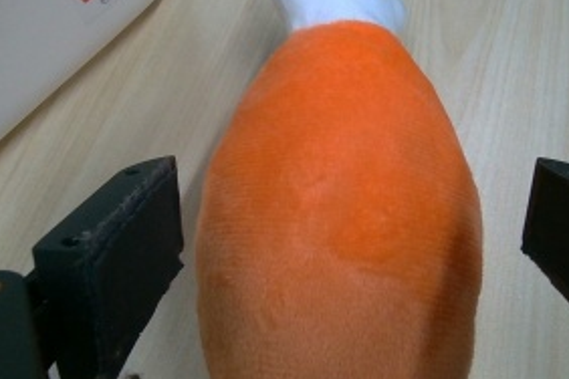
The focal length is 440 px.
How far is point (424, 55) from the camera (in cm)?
18.5
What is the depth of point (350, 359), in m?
0.078
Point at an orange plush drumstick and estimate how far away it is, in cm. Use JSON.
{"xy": [339, 234], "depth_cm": 9.0}
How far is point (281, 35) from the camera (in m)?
0.181
